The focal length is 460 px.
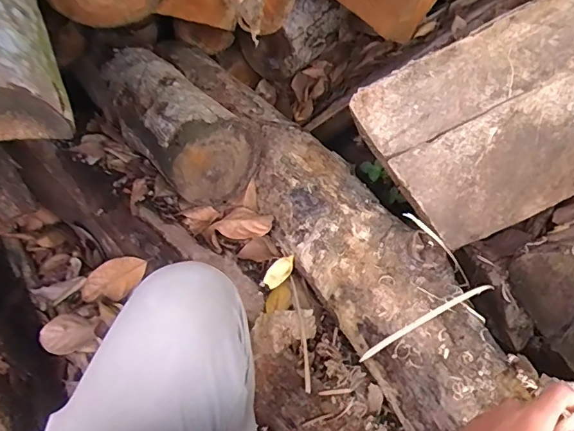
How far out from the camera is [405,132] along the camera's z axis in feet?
2.343

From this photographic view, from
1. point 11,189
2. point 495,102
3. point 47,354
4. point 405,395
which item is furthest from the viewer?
point 47,354

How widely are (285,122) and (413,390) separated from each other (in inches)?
23.91

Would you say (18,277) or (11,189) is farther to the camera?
(18,277)

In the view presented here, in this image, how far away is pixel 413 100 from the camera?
2.340ft

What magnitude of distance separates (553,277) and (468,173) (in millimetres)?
220

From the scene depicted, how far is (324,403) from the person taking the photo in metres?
0.730

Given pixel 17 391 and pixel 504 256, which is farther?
pixel 504 256

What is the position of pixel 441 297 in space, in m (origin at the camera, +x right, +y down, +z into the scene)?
(0.231, 0.123, 0.686)

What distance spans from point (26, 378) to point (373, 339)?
1.955ft

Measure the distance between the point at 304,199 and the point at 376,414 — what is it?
37.6cm

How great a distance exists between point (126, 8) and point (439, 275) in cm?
61.9

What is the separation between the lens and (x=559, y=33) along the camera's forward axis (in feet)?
2.358

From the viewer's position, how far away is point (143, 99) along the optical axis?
36.13 inches

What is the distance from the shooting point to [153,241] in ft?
2.833

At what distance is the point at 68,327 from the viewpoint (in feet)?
2.750

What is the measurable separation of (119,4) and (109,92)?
419mm

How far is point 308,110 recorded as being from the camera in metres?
1.236

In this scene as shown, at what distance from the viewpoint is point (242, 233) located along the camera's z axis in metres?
0.888

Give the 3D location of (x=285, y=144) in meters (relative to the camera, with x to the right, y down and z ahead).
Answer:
(-0.003, -0.145, 0.934)

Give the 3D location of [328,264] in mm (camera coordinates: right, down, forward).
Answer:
(70, 81, 764)

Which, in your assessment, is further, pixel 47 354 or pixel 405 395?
pixel 47 354

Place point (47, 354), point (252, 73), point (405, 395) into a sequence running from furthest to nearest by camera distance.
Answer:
point (252, 73) > point (47, 354) > point (405, 395)
